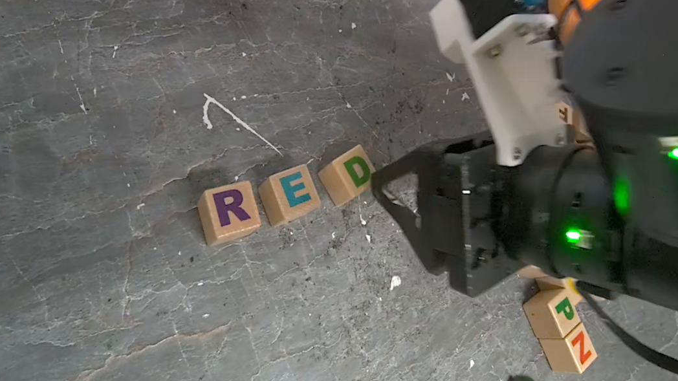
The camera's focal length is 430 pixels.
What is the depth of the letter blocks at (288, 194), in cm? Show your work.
Physical size ~ 3.1 cm
Opposite edges: (281, 172), (297, 219)
Apparent size = sqrt((297 - 281)**2 + (219 - 172)**2) = 50 px
Distance = focal length * physical size / apparent size = 430 * 3.1 / 50 = 26.7 cm
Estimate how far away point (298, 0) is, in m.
0.38
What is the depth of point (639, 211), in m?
0.14
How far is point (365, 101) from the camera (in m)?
0.38
